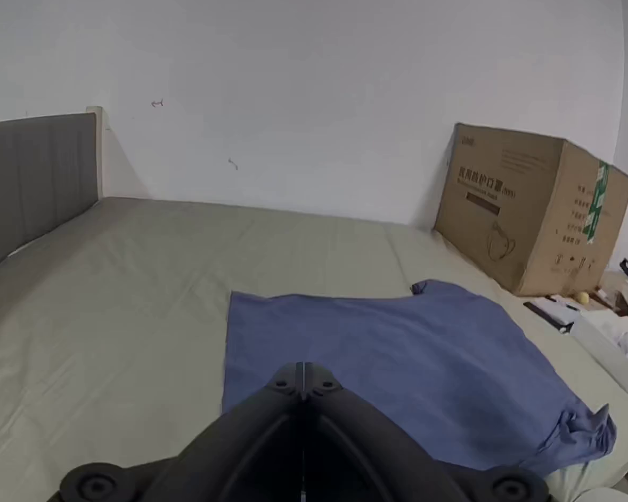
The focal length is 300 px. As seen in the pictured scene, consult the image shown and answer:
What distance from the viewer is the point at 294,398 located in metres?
0.09

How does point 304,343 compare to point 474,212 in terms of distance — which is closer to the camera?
point 304,343

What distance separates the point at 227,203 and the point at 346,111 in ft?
2.00

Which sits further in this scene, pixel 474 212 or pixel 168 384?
pixel 474 212

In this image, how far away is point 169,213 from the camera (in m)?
0.99

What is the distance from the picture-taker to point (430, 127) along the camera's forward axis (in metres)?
1.16

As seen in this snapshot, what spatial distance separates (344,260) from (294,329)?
362 millimetres

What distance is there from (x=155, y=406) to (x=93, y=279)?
0.38 metres

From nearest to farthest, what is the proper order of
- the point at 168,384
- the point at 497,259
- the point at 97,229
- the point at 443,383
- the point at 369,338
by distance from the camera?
1. the point at 168,384
2. the point at 443,383
3. the point at 369,338
4. the point at 97,229
5. the point at 497,259

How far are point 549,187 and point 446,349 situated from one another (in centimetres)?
57.9

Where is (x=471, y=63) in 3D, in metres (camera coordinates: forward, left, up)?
(1.043, -0.701, 0.811)

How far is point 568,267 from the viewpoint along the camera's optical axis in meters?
0.80

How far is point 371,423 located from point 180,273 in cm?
65.8

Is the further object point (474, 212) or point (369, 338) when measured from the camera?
point (474, 212)

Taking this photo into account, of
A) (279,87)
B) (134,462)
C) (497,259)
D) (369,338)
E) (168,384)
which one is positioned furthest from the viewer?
(279,87)

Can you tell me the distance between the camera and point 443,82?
3.539 feet

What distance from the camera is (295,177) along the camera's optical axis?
1188 mm

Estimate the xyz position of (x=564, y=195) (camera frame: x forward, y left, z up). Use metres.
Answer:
(0.683, -0.741, 0.153)

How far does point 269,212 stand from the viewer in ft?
3.82

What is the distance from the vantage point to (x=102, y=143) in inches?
39.71

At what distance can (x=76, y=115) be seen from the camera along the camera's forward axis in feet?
2.59

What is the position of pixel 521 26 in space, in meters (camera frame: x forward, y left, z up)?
(0.954, -1.017, 1.062)

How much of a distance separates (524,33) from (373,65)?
2.786 ft
